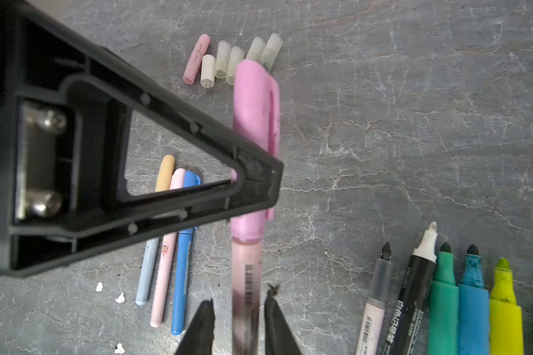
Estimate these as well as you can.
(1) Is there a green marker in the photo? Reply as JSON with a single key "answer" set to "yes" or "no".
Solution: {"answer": "yes"}
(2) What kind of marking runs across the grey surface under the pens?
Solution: It has thin, pale, irregular lines that look like cracks or veins.
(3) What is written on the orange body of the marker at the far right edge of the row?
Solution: That marker's body is yellow, not orange.
(4) Need to align with the uncapped markers @ (472, 323): what's my horizontal and vertical correction?
Solution: right 14.8 centimetres, down 5.3 centimetres
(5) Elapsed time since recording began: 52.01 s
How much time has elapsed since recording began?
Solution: 52.01 seconds
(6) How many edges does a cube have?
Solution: 12 edges
